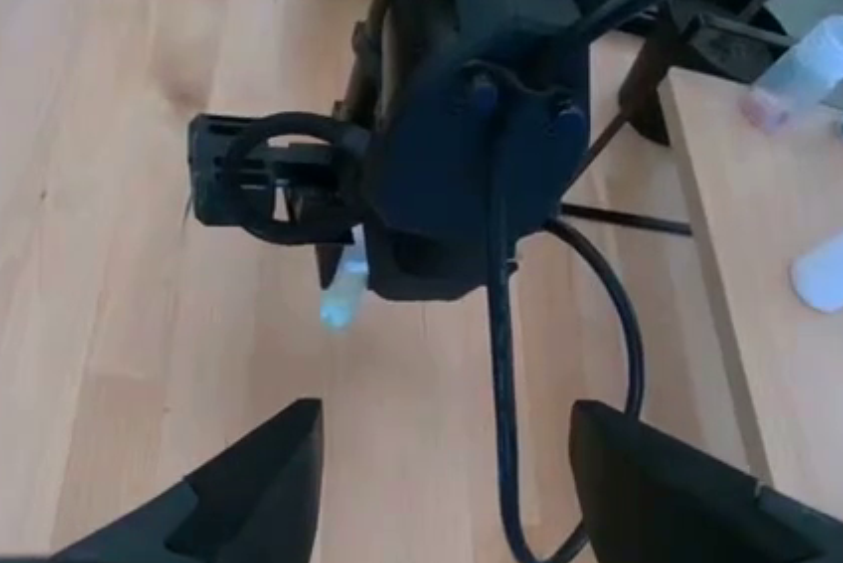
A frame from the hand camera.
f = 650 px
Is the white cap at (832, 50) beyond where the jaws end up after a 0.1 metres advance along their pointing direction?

yep

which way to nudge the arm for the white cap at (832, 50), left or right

right

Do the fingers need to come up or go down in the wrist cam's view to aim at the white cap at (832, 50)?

up

